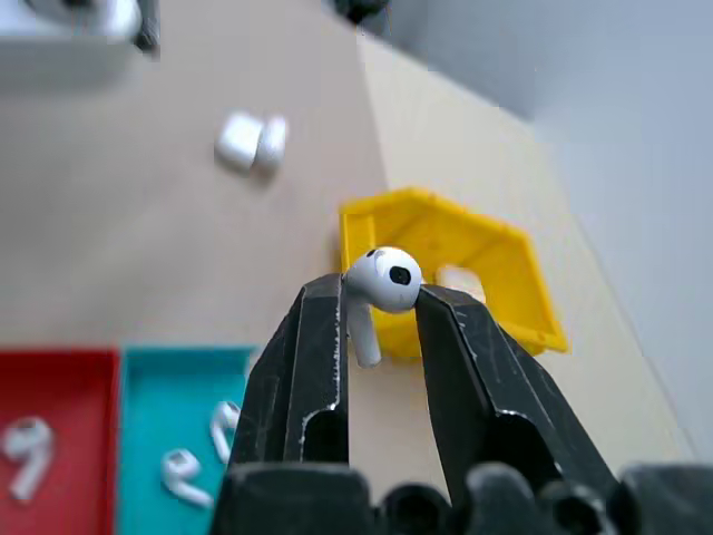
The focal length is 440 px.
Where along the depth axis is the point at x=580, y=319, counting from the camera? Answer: It's about 50.7cm away.
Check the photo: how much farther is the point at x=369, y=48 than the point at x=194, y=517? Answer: About 37.1cm further away.
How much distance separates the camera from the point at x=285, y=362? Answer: I'd say 6.7cm.
